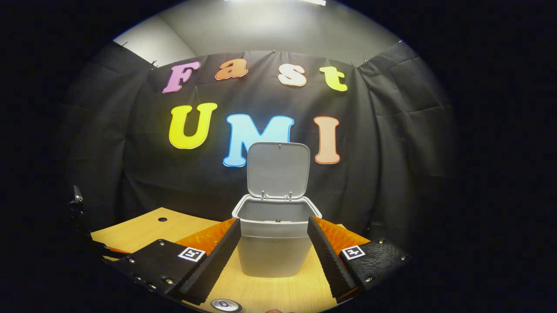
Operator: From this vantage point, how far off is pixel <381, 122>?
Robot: ~66.5 cm
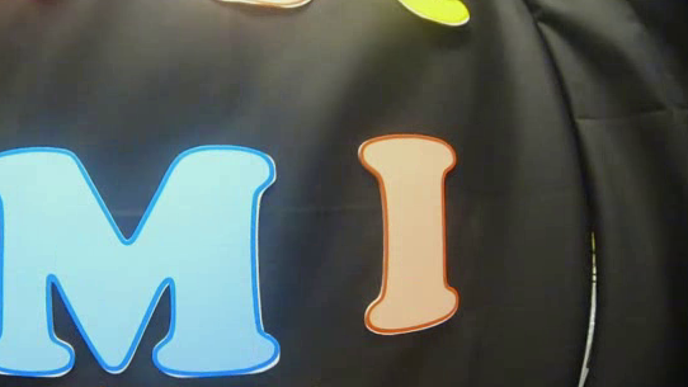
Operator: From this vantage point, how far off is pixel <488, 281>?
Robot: ~57.2 cm
